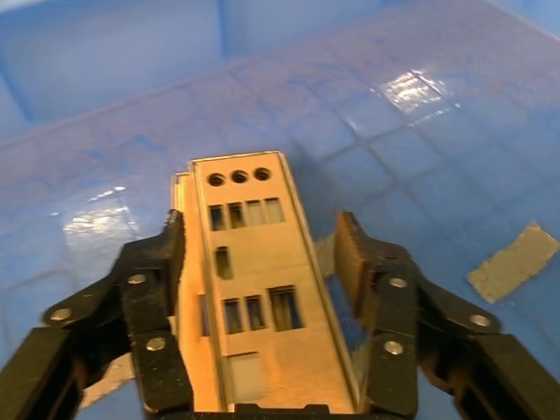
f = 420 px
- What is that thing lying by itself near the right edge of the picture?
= It's a small, flat, greyish-tan strip with rough ends.
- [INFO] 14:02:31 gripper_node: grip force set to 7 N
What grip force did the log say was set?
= 7 N
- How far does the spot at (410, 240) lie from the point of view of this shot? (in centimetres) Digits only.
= 19.3
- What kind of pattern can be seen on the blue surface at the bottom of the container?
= A grid of squares
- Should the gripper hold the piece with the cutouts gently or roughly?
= Gently
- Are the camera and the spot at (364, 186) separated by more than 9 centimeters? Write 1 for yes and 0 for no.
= 1
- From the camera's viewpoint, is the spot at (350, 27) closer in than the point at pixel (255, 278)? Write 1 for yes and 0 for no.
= 0
